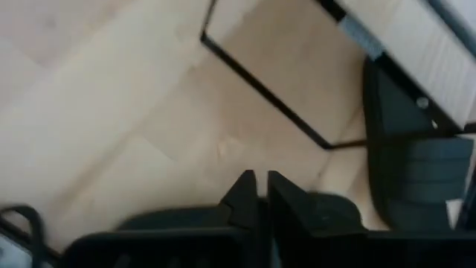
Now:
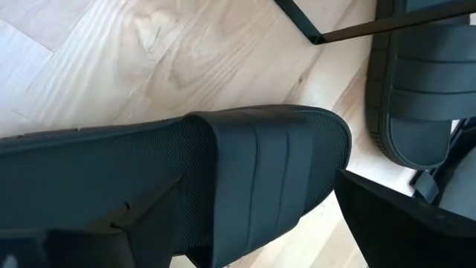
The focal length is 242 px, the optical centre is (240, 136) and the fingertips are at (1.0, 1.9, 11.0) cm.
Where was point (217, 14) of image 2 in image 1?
[264, 135]
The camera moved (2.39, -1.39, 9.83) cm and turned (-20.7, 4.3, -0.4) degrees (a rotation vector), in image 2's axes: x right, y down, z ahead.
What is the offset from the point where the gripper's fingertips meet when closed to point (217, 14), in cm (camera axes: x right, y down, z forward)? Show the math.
In image 1: (264, 135)
Lens distortion: small
Without the rotation = (264, 135) rotated by (20.7, -4.3, 0.4) degrees = (247, 44)
Disparity in x = 247 - 217 = 30 px
Pixels from centre = 247 - 240 = 7 px
Depth = (focal length * move right - pixels from centre * move ahead) / disparity = (242 * 2.39 - 7 * 9.83) / 30 = (578.38 - 68.81) / 30 = 509.57 / 30 = 17.0 cm
Right of the camera = (x - centre x) * depth / focal length = (217 - 240) * 17.0 / 242 = -1.6 cm
Down from the camera = (y - centre y) * depth / focal length = (14 - 136) * 17.0 / 242 = -8.6 cm
From the fingertips = (right, down, depth) - fingertips = (-1.6, -8.6, 17.0) - (1.0, 1.9, 11.0) = (-2.6, -10.5, 6.0) cm
Between the fingers? no
